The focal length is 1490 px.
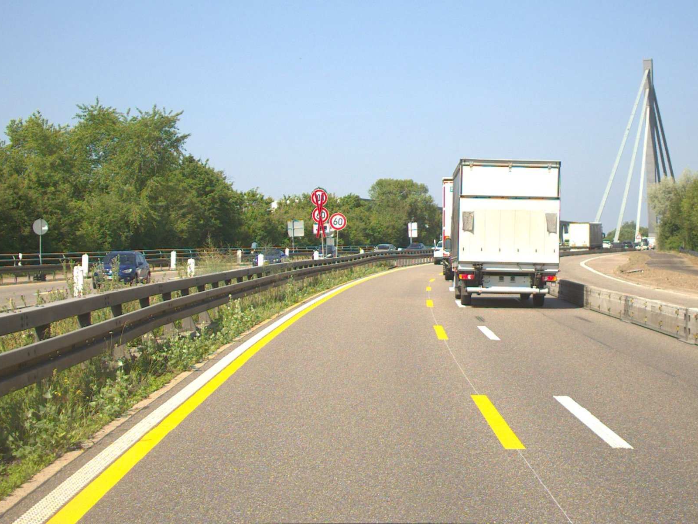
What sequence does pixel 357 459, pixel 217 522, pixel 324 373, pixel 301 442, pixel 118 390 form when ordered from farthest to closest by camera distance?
pixel 324 373 > pixel 118 390 > pixel 301 442 > pixel 357 459 > pixel 217 522

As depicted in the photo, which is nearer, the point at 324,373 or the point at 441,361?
the point at 324,373

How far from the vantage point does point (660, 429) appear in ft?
40.2

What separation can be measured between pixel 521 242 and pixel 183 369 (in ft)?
56.8

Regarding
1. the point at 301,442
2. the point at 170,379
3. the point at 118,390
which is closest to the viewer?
the point at 301,442

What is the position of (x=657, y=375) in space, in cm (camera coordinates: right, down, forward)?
(351, 129, 1702)

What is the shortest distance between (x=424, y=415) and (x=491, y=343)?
9008 mm

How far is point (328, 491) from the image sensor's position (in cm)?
915

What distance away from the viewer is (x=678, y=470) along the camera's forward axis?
33.0ft

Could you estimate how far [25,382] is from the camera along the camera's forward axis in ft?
35.9

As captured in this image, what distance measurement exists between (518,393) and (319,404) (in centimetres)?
231

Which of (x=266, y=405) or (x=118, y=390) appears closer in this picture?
(x=118, y=390)

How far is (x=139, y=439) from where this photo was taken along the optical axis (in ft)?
37.0

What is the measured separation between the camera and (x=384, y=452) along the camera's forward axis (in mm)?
10661

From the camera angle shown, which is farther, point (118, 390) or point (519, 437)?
point (118, 390)

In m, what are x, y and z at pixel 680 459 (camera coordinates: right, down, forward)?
(2.37, 1.40, 10.65)

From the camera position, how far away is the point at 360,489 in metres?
9.07

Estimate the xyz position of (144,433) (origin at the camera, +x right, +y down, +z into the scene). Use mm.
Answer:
(-1586, 1319, 11589)

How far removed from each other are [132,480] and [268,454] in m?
1.41

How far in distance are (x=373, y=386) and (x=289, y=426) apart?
11.6 feet

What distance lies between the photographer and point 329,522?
315 inches

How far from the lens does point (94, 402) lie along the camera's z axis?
511 inches

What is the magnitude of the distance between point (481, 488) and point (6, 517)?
9.46ft
